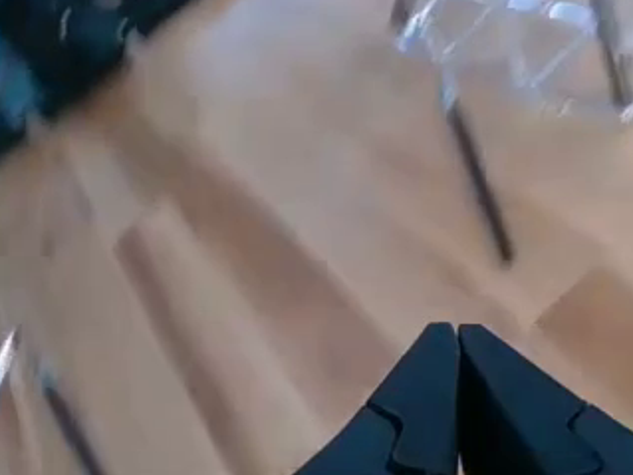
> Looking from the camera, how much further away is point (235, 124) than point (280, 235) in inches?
3.5
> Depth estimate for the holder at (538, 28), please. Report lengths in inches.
13.7
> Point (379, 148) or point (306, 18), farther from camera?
point (306, 18)
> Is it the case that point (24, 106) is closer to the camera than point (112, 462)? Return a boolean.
false
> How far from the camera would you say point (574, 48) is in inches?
12.7
